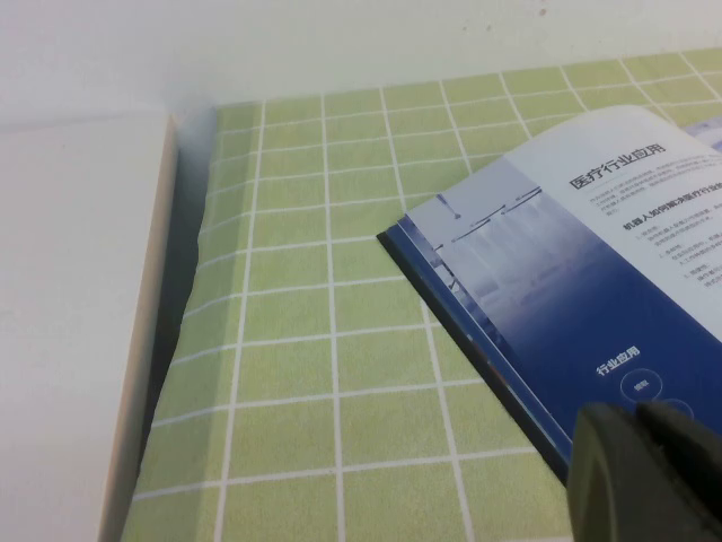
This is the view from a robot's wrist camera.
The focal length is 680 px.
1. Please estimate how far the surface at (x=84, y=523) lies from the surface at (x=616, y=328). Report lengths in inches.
That's roughly 10.7 inches.
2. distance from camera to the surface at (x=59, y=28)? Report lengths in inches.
Roughly 23.6 inches from the viewpoint.
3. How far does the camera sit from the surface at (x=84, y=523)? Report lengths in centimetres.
31.6 centimetres.
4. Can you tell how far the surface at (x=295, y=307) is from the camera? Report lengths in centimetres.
Estimated at 40.5 centimetres.
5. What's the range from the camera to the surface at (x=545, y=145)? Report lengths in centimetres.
I'd estimate 47.2 centimetres.
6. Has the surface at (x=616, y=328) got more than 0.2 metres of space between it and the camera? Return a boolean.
True
